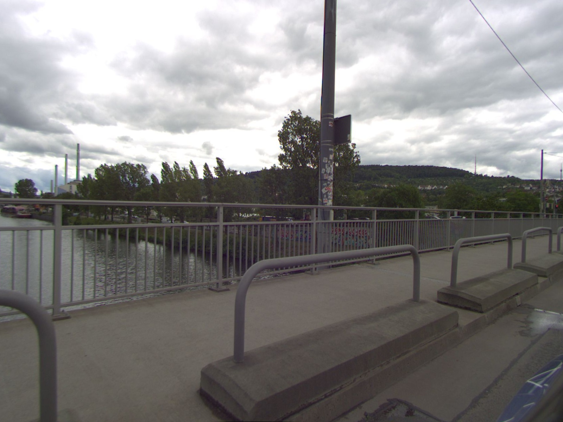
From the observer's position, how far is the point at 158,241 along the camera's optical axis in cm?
471

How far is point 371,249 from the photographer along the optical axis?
333 inches

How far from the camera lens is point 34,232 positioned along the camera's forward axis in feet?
12.1

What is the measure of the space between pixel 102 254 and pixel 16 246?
2.88 feet

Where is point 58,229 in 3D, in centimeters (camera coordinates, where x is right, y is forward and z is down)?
(-255, 383, 20)

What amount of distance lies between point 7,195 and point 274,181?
7417 centimetres

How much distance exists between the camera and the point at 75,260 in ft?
13.1

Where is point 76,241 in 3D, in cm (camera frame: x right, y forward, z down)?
(-241, 396, 34)

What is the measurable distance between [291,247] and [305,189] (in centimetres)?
5517

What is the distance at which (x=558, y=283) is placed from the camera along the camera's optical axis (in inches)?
301

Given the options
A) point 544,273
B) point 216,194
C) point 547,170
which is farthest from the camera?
point 216,194

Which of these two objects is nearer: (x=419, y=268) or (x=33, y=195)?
(x=33, y=195)

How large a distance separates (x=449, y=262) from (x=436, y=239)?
2.14m

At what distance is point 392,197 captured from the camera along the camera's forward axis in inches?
2126

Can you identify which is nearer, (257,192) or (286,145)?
(286,145)

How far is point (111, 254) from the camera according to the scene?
411 cm

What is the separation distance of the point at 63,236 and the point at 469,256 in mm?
9921

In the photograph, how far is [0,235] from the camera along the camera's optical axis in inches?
135

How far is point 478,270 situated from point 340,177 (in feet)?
188

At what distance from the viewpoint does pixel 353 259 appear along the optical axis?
7934mm

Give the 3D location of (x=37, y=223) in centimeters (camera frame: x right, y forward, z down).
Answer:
(-270, 370, 13)

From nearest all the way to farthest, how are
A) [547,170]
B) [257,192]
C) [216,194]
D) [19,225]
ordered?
[19,225]
[547,170]
[257,192]
[216,194]
